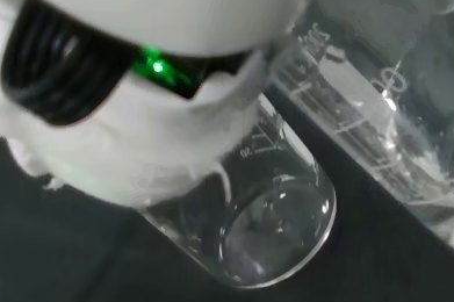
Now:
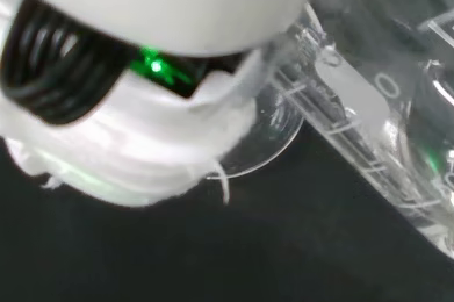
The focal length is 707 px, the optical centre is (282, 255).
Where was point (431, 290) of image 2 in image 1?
out of view
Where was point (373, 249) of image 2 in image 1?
out of view
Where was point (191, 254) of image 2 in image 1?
out of view
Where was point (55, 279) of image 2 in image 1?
out of view
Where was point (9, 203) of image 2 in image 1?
out of view
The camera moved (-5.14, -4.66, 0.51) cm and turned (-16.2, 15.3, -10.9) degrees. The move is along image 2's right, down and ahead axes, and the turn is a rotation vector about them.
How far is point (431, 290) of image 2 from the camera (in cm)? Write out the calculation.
Match in image 1: out of view, so can't triangulate
Depth ≈ 22.5 cm
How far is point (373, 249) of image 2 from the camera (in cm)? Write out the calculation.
Match in image 1: out of view, so can't triangulate
Depth ≈ 23.4 cm
